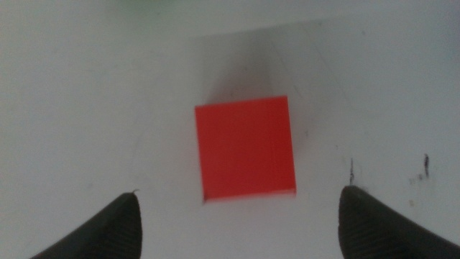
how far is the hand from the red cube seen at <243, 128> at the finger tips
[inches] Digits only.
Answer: 2.6
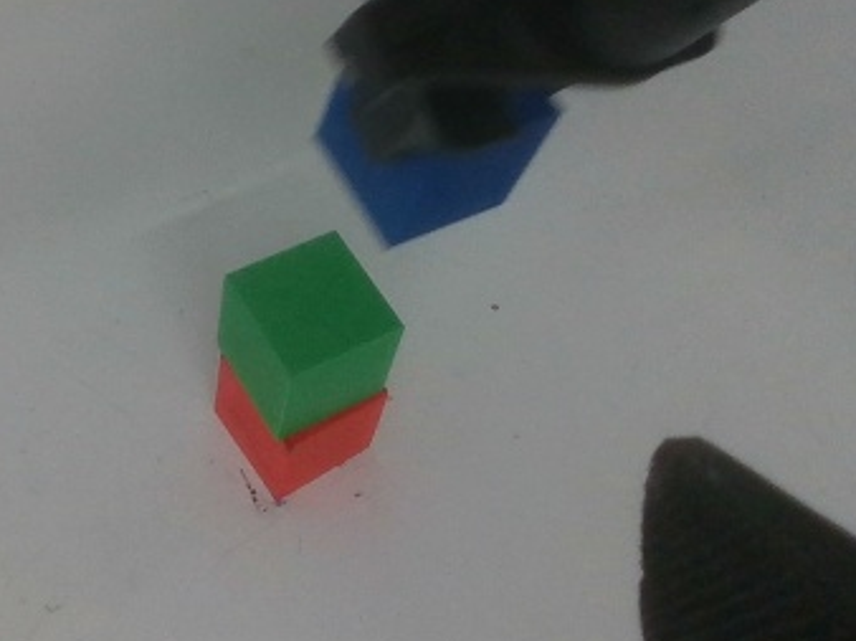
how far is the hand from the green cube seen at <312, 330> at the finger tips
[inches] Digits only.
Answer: 11.6
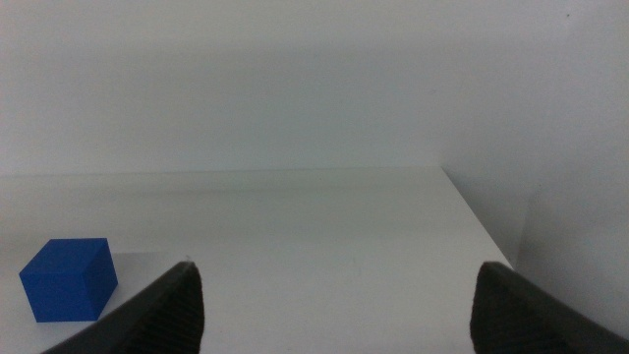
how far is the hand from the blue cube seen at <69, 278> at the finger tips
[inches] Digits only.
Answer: 12.1
